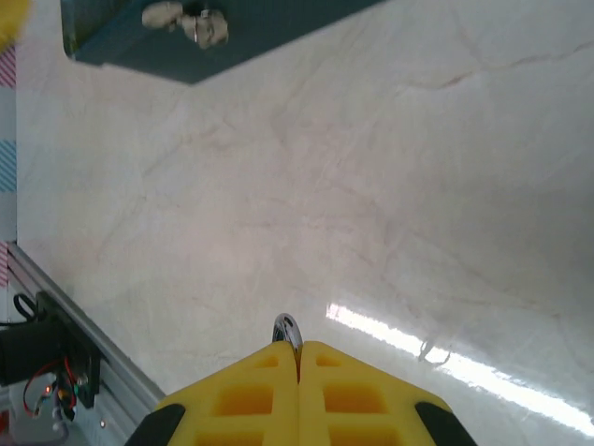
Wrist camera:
Measure how much further back the surface at (79, 239) is relative to the surface at (405, 29). No need to be exact. Answer: 0.25 m.
How far apart are the surface at (405, 29) and the surface at (79, 239) in real space, point to point? No need to be exact. Answer: 0.39 m.
Depth of the surface at (471, 228) from the viewer? No need to be exact. Answer: 0.14 m.
As seen in the photo, which lies farther from the camera: the surface at (458, 189) or the surface at (221, 334)? Answer: The surface at (221, 334).
Checking: how far is the surface at (103, 311) from my camera right now? No need to be exact. Answer: 0.37 m.
how far away is the surface at (354, 376) from the camera in this shot
No need to be exact. Answer: 0.07 m.
